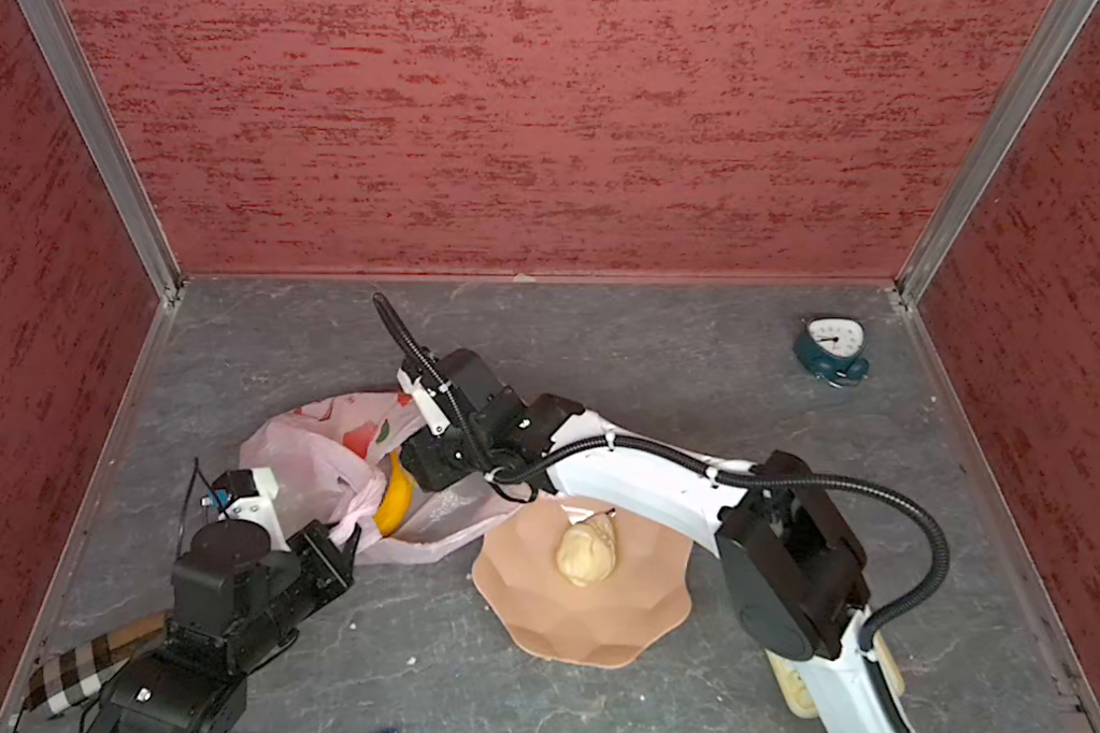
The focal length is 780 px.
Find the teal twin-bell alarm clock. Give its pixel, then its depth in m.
(819, 341), 1.105 m
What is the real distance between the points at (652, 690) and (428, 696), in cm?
24.3
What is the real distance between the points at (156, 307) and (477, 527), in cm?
75.1
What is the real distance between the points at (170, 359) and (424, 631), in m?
0.57
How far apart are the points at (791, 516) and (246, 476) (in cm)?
46.8
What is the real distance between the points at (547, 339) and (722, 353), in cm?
25.9
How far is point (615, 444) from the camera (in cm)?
64.2
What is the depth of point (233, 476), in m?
0.69
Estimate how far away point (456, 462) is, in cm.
81.1
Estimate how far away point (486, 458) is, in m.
0.71
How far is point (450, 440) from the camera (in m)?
0.81
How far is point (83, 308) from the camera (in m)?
1.03
